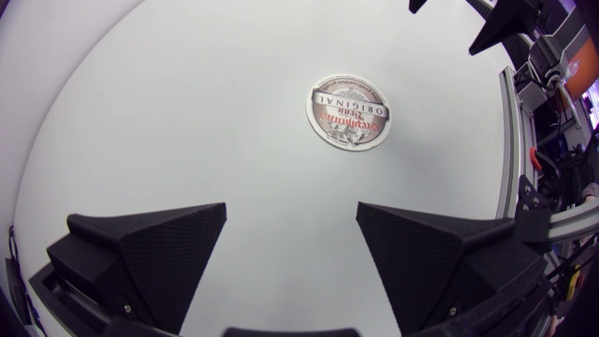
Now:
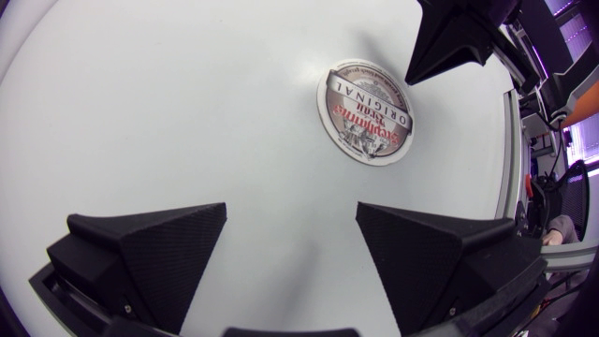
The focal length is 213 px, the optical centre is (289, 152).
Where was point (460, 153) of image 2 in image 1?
[446, 128]
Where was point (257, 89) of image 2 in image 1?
[263, 114]
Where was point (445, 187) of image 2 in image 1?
[433, 159]
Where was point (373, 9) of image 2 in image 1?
[346, 27]
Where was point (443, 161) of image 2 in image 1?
[427, 137]
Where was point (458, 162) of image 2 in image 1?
[445, 136]
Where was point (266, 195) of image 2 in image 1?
[277, 183]
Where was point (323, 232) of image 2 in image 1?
[323, 205]
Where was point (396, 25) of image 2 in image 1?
[368, 34]
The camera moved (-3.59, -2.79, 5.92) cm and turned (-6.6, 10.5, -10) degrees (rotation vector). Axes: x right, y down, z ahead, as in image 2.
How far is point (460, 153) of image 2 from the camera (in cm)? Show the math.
Same point in image 1: (446, 128)
Lens distortion: too large to triangulate
Depth ≈ 19.2 cm
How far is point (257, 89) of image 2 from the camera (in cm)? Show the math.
Same point in image 1: (263, 114)
Lens distortion: small
Corrected for the turn = (263, 114) rotated by (6.6, -10.5, 10) degrees = (231, 78)
Parallax in x = 231 − 257 = -26 px
Pixels from centre = 231 − 289 = -58 px
Depth = (focal length × move right − pixels from centre × move ahead) / parallax = (213 × (-3.59) − (-58) × 5.92) / (-26) = (-764.67 − (-343.36)) / (-26) = -421.31 / (-26) = 16.2 cm
